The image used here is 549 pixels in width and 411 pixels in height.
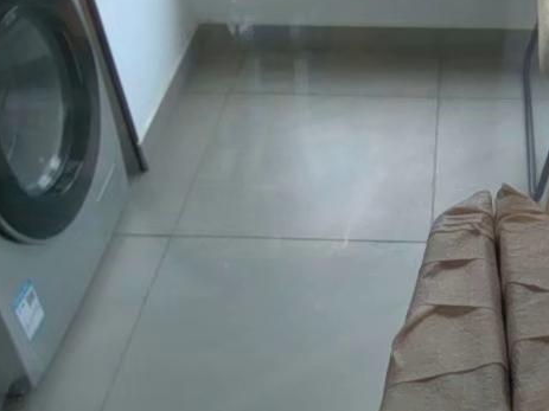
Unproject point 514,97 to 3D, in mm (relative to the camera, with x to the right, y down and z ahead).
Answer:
(605, -274, 1876)

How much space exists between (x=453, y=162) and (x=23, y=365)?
0.980 m

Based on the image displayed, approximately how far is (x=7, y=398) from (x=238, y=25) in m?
1.162

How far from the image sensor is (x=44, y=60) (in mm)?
1416

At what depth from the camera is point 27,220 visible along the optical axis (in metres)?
1.345

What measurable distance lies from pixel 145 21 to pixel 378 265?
31.37 inches

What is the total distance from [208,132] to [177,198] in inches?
8.83

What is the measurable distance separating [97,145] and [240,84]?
56.5cm

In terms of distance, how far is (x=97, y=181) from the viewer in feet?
5.265

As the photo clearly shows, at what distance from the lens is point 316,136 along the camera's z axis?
1884 mm

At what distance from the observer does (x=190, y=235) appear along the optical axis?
1710 millimetres

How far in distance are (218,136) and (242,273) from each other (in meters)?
0.434

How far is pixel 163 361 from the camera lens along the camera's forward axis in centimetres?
148.6

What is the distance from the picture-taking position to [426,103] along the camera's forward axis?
1909mm

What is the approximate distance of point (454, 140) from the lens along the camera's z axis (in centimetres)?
180.5

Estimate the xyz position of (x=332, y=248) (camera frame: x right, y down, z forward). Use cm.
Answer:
(12.9, 9.2, 163.4)

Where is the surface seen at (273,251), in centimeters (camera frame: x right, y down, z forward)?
(0.6, 9.9, 164.7)

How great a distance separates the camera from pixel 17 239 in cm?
132.6
